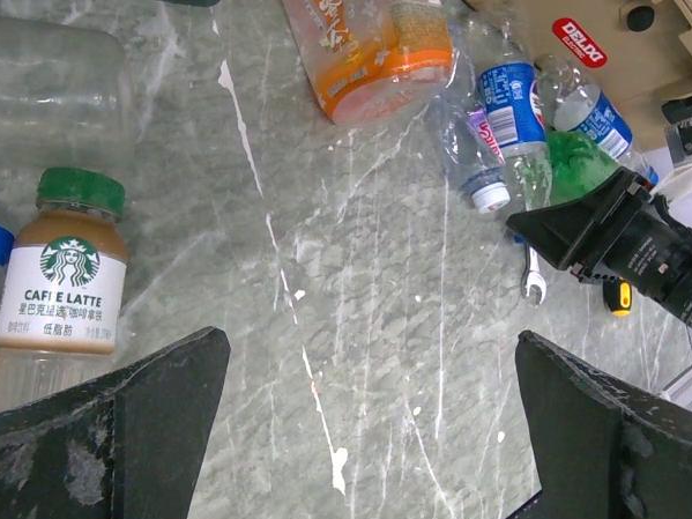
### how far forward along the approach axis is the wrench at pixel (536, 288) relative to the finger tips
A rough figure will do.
Something like 10 inches.

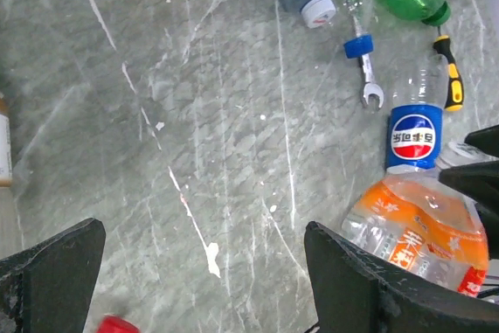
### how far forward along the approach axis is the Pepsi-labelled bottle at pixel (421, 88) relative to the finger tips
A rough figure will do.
Something like 11 inches.

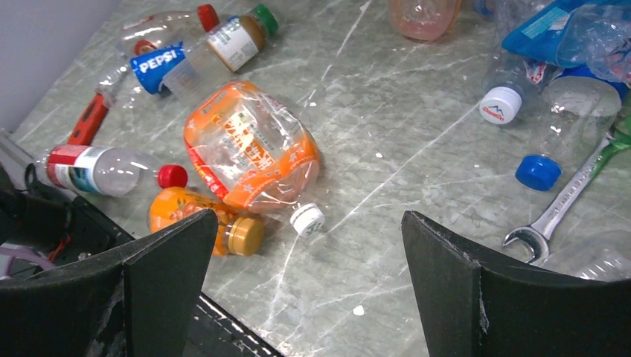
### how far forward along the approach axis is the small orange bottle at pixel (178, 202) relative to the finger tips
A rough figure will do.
Something like 4 inches.

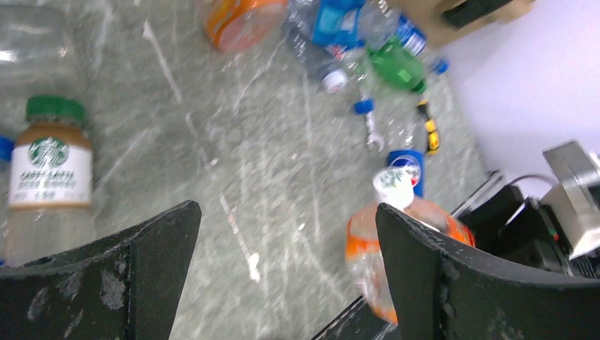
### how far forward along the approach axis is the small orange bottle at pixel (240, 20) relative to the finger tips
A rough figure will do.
Something like 10 inches.

